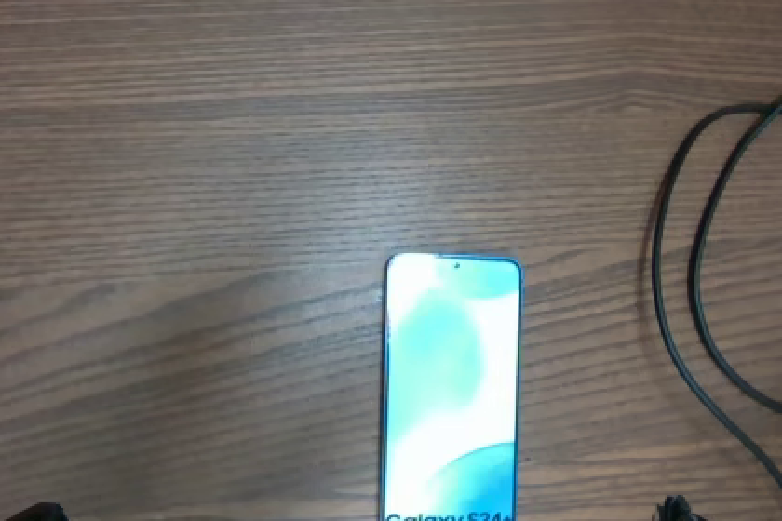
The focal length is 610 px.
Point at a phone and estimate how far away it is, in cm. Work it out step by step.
Pixel: (453, 294)
Endpoints: (384, 399), (516, 403)
Apparent size = sqrt((516 - 384)^2 + (403 - 399)^2) = 132 px
Actual size: about 7.3 cm
Depth = focal length * actual size / apparent size = 610 * 7.3 / 132 = 33.7 cm
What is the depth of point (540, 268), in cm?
34.4
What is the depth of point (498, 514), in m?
0.332
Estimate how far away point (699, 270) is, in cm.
35.9
